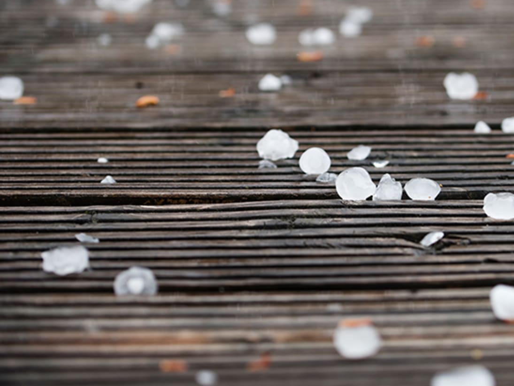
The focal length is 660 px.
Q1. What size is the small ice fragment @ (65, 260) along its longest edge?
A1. 1.8 cm

